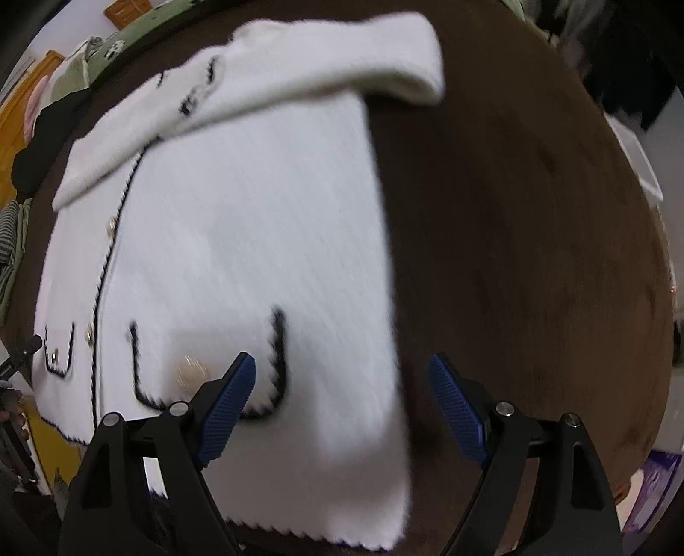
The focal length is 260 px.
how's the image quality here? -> it's a bit soft and blurry, but the main things are easy to make out.
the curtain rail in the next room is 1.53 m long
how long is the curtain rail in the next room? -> 1.53 m
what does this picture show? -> a white cardigan with black edging laid out on a brown surface, with a black and blue gripper in front of it.
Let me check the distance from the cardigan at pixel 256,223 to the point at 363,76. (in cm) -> About 14.9 cm
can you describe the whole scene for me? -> a fuzzy white cardigan with black trim, pockets and gold-looking buttons is lying on a dark brown surface, with its sleeves folded across the top. two black gripper fingers with blue pads reach in from the bottom of the view. around the edges there's some clutter, including what looks like more fabric on the left.
